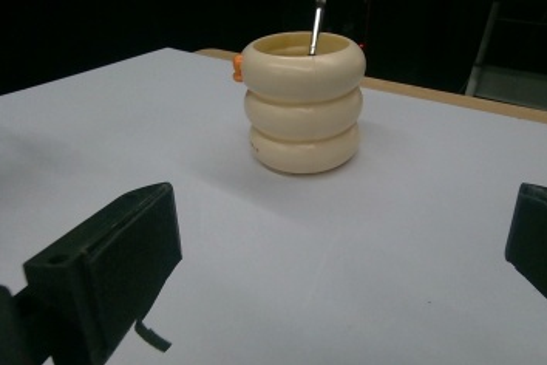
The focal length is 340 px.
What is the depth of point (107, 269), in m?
0.06
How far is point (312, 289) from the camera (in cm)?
19.8
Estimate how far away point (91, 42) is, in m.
1.15
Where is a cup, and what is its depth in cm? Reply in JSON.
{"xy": [305, 101], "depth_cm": 24.8}
